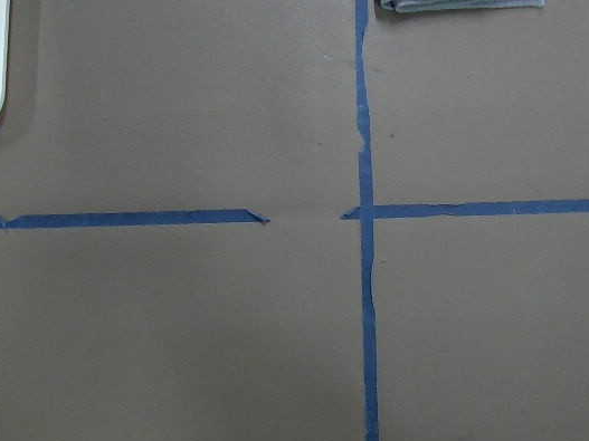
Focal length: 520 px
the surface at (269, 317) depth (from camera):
389 mm.
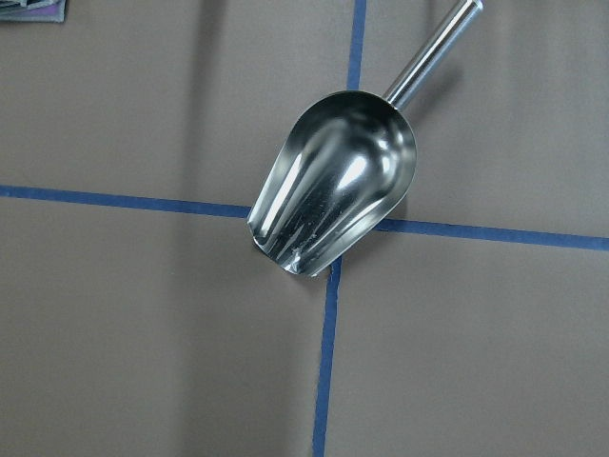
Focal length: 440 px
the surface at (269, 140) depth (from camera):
369 mm.
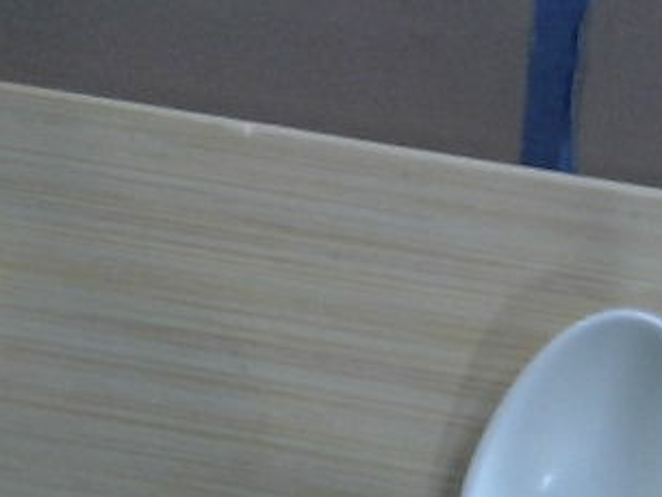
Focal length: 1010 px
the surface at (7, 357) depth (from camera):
170 mm.
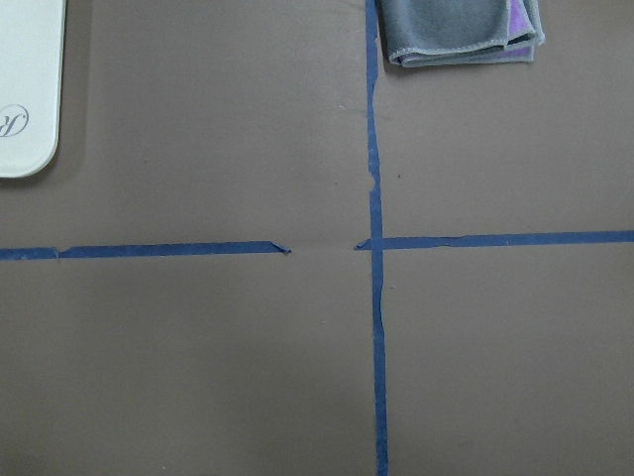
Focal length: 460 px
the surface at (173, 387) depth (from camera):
384 mm.
